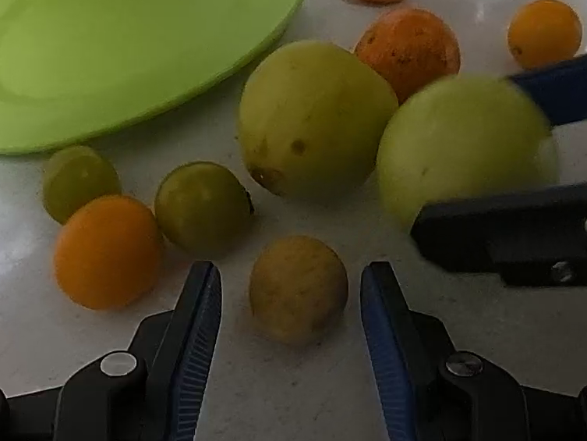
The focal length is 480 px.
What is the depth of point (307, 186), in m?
0.14
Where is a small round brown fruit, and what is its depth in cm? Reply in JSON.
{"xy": [297, 286], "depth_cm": 11.5}
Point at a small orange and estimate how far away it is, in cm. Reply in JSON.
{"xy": [107, 255], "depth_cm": 12.4}
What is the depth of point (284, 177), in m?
0.14
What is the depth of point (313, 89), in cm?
13.4
